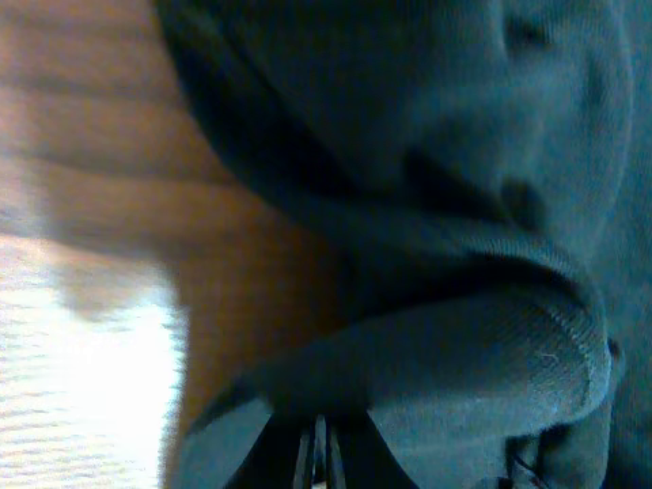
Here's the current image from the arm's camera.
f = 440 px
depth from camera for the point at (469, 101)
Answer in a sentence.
The estimated depth of the point at (469, 101) from the camera is 10.2 cm.

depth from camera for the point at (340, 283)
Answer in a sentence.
The estimated depth of the point at (340, 283) from the camera is 12.3 cm.

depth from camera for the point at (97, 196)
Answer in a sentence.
The estimated depth of the point at (97, 196) from the camera is 10.0 cm.

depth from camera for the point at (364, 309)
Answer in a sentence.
The estimated depth of the point at (364, 309) from the camera is 11.4 cm.

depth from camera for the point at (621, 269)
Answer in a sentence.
The estimated depth of the point at (621, 269) from the camera is 12.9 cm.

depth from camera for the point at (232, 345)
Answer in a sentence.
The estimated depth of the point at (232, 345) from the camera is 12.0 cm.

